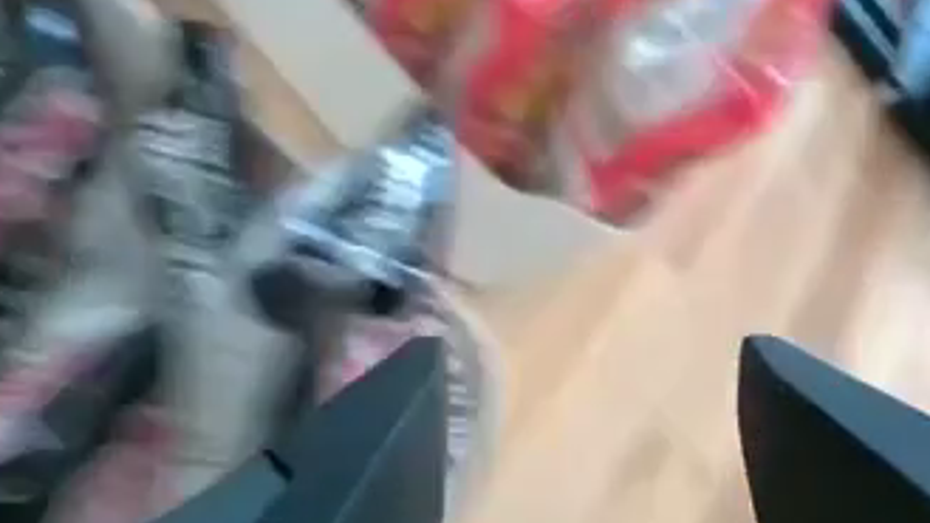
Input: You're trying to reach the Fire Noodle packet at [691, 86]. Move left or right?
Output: right
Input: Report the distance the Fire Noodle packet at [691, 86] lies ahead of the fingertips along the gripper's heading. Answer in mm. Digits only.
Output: 181
